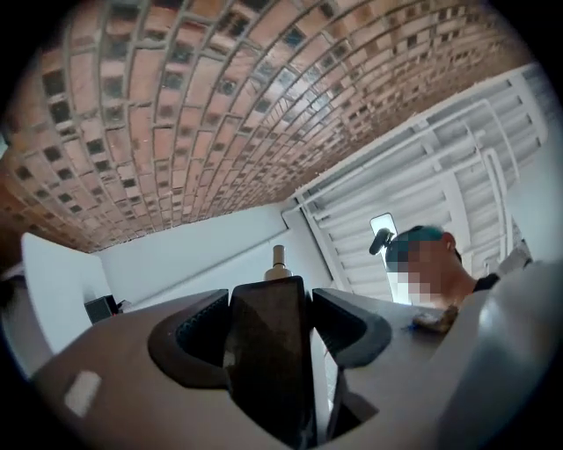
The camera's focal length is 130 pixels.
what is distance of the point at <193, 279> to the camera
76.3 centimeters
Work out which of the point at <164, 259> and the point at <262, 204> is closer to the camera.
the point at <164, 259>
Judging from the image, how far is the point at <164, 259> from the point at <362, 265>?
212.2 centimeters
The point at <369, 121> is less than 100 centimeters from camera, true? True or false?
true
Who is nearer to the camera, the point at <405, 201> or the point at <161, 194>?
the point at <161, 194>
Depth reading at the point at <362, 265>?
162.8 centimeters
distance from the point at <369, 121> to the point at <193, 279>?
146.9 centimeters
